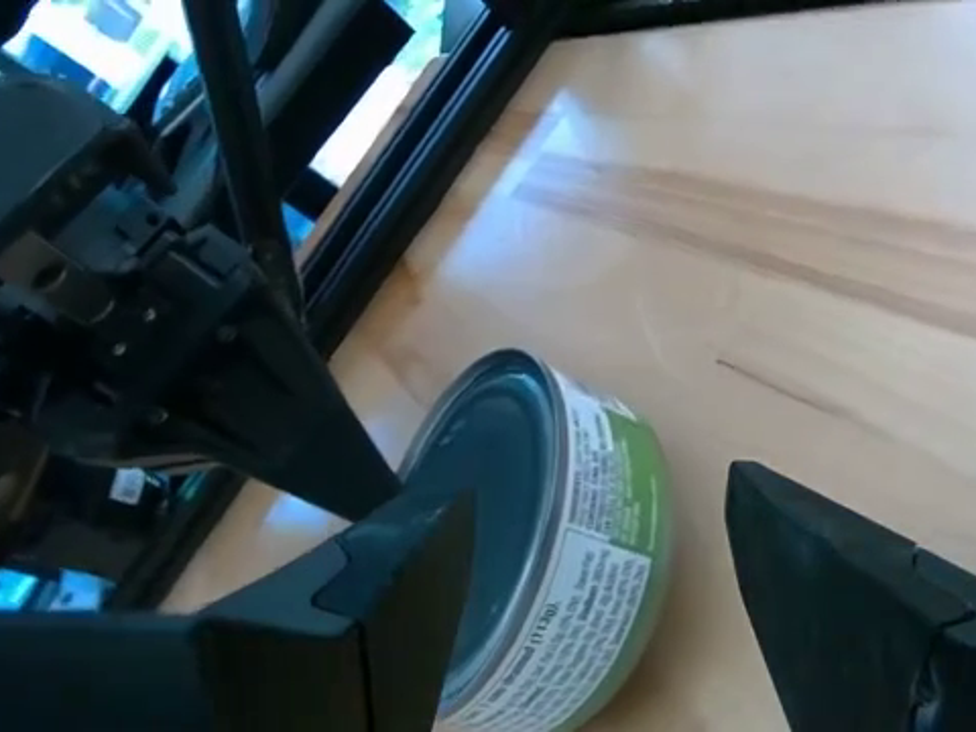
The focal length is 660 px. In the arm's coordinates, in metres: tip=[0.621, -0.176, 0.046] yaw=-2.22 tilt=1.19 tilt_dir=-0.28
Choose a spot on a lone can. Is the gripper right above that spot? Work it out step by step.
Lone can: at (529, 539)
Going straight down, the gripper lands at: (748, 573)
Offset right in the image ≈ -0.020 m
Offset up in the image ≈ -0.002 m
Image right, in the arm's axes = (cos(yaw), sin(yaw)) = (cos(-2.22), sin(-2.22)) = (-0.605, -0.797)
Image up, in the arm's axes = (-sin(yaw), cos(yaw)) = (0.797, -0.605)
Move = offset right × image right + offset up × image up = -0.020 × (-0.605, -0.797) + (-0.002) × (0.797, -0.605) = (0.011, 0.017) m
New position = tip + move = (0.621, -0.176) + (0.011, 0.017) = (0.632, -0.159) m
Length of the move = √(0.011² + 0.017²) = 0.02025 m
Lined up (within 0.02 m)? 0.02025 ≥ 0.02, so no
